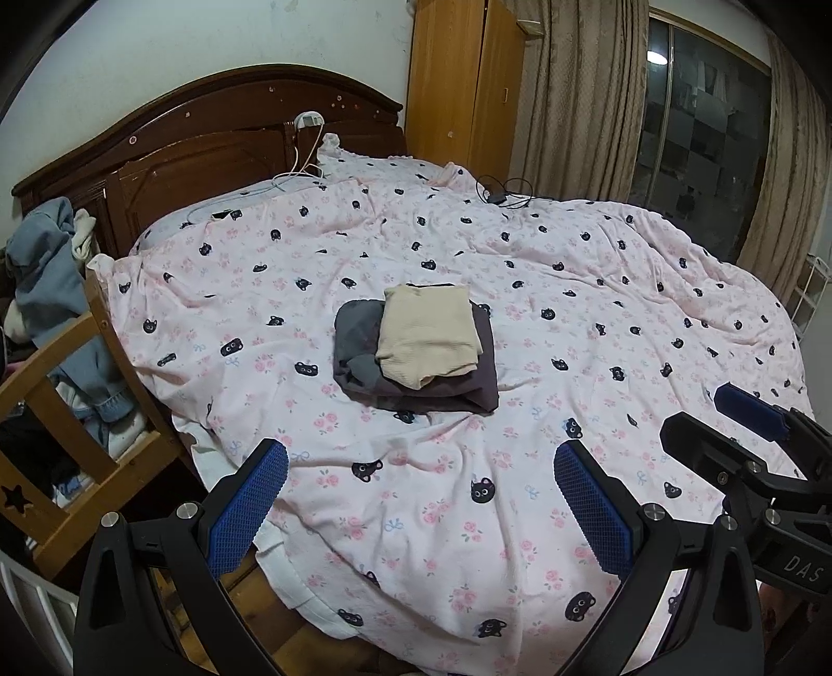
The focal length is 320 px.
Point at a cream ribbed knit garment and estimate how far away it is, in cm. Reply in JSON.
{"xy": [429, 336], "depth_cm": 36.3}
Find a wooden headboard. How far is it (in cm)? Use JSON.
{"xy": [221, 132], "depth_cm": 71.7}
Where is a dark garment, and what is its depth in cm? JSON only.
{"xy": [356, 369], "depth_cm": 36.0}
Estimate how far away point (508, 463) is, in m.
0.313
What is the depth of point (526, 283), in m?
0.697
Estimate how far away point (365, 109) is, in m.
1.206
